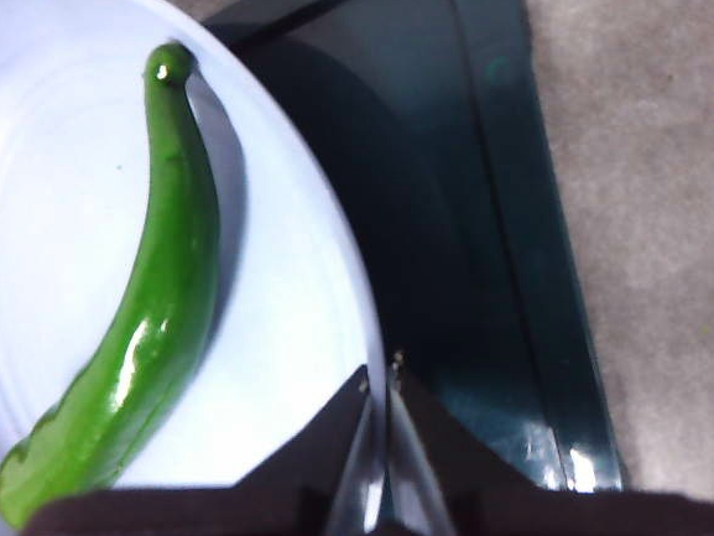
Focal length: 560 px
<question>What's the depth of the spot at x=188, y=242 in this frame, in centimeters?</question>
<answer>14.2 cm.</answer>
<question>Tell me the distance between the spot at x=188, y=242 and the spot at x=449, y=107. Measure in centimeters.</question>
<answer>7.2 cm.</answer>
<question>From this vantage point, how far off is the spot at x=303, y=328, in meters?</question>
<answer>0.148 m.</answer>
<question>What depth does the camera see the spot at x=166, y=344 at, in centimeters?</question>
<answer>14.6 cm.</answer>
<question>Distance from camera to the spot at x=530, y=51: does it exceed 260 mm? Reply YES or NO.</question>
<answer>NO.</answer>
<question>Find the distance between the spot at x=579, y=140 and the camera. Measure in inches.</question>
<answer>4.6 in.</answer>
